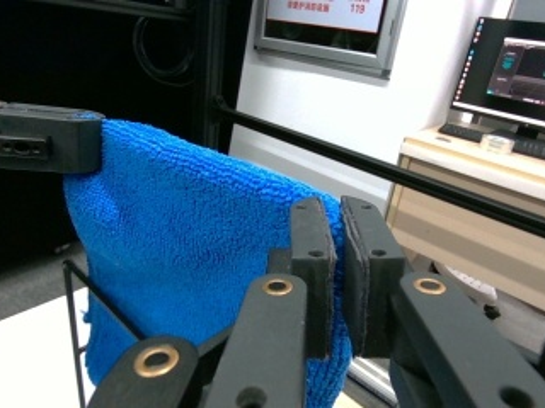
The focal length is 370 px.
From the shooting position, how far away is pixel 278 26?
1468mm

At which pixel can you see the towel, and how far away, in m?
(184,247), 0.153 m

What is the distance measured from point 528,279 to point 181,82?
1431 millimetres

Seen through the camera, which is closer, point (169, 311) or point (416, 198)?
point (169, 311)

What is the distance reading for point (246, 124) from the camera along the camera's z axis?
4.448 feet

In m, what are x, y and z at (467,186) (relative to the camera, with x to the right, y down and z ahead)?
(0.629, -0.058, 1.149)

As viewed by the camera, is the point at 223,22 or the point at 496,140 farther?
the point at 223,22

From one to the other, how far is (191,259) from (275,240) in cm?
5.1

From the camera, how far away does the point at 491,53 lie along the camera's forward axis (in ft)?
4.48

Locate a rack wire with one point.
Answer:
[72,323]

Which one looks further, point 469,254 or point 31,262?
point 31,262

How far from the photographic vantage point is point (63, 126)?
0.16m

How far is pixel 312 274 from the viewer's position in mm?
75

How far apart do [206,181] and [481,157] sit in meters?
1.23

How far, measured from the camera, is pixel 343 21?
1276 millimetres

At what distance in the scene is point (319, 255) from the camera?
0.252ft

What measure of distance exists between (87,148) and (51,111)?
0.02 meters

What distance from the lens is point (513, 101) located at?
53.09 inches

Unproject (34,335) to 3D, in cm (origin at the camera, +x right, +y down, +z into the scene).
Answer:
(-30.5, 17.0, 49.6)
